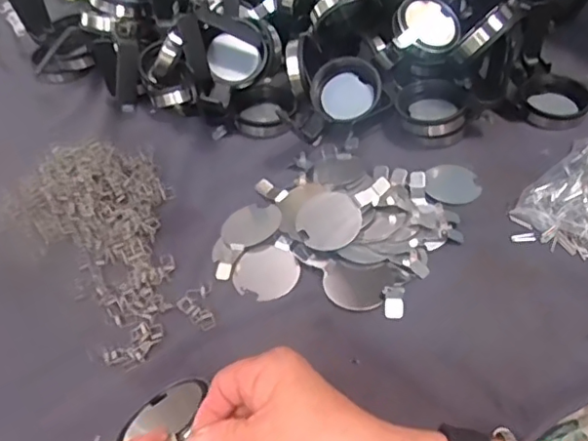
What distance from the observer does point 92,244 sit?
52.7 cm

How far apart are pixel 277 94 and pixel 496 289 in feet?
1.080

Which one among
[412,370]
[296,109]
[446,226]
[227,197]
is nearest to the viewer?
[412,370]

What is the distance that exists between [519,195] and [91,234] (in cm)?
37.9

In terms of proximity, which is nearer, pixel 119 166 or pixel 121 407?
pixel 121 407

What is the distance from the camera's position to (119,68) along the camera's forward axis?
0.642 m

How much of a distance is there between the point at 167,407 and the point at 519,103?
1.467 feet

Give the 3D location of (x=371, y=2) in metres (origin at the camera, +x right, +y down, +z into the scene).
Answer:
(0.080, -0.225, 0.610)

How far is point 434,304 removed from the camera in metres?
0.456

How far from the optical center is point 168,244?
0.523 m

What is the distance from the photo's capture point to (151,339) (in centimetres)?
45.8

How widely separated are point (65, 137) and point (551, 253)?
498mm

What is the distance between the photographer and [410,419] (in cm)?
39.7

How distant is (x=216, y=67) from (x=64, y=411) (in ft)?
1.242

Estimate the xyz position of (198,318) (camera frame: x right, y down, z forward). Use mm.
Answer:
(-74, 76, 465)

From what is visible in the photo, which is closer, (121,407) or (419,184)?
(121,407)

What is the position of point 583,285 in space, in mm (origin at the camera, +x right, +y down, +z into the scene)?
(228, 51, 456)

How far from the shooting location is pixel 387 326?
0.447 m

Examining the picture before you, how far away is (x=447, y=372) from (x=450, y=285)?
0.080 m

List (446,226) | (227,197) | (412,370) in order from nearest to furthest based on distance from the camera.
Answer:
(412,370), (446,226), (227,197)

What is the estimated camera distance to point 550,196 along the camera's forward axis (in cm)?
50.6

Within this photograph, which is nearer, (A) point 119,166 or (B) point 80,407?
(B) point 80,407

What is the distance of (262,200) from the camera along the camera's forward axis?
556mm
